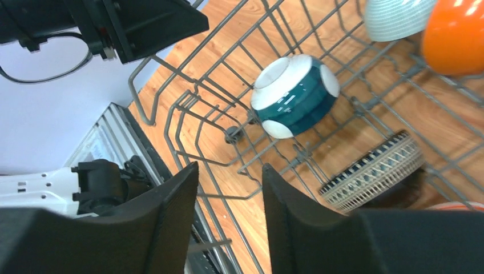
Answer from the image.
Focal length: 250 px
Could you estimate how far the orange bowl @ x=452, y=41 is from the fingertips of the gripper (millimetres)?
253 mm
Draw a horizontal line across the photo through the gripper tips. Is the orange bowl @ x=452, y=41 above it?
yes
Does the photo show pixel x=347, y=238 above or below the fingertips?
below
